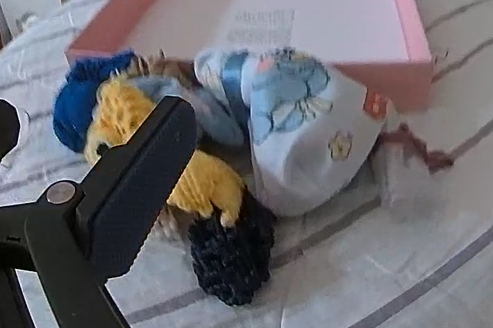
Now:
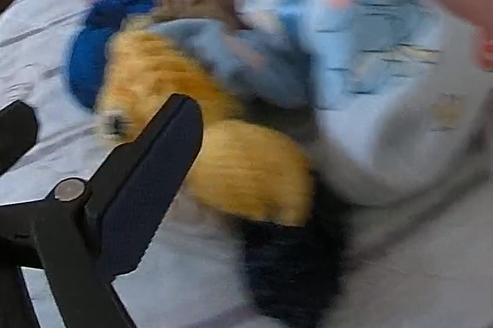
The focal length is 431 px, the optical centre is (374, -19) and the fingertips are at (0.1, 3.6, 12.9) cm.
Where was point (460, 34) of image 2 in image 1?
[350, 90]
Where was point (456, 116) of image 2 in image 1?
[349, 149]
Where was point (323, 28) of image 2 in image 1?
[254, 86]
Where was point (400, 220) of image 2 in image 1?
[312, 230]
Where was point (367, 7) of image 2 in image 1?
[284, 71]
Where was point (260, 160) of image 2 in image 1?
[209, 172]
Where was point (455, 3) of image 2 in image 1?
[352, 69]
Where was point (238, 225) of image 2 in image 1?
[190, 227]
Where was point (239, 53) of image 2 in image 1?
[193, 103]
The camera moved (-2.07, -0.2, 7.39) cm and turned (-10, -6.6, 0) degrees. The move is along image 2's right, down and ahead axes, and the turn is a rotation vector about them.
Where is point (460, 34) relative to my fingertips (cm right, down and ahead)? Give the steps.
Match in image 1: (350, 90)
Lens distortion: small
With the camera's turn undone = (350, 90) rotated by (10, 6.6, 0) degrees = (400, 13)
Shift in x = 400 - 460 = -60 px
Pixels from centre = 400 - 374 = 26 px
Depth = (focal length · move right - pixels from centre · move ahead) / shift = (431 · (-2.07) - 26 · 7.39) / (-60) = (-892.17 - 192.14) / (-60) = -1084.31 / (-60) = 18.1 cm
Right of the camera = (x - centre x) · depth / focal length = (460 - 374) · 18.1 / 431 = 3.6 cm
Down from the camera = (y - centre y) · depth / focal length = (34 - (-19)) · 18.1 / 431 = 2.2 cm
Offset = (right, down, depth) - fingertips = (3.6, 2.2, 18.1) - (0.1, 3.6, 12.9) = (3.5, -1.4, 5.2) cm
If I closed now, would that point be between the fingertips? no
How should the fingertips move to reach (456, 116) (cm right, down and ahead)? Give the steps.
Match in image 1: (349, 149)
Lens distortion: too large to triangulate
Estimated depth ≈ 16.7 cm
Right of the camera ≈ 3.3 cm
Down from the camera ≈ 5.5 cm
Offset = (right, down, depth) - fingertips = (3.3, 5.5, 16.7) - (0.1, 3.6, 12.9) = (3.2, 1.9, 3.8) cm
If I closed now, would that point be between the fingertips? no
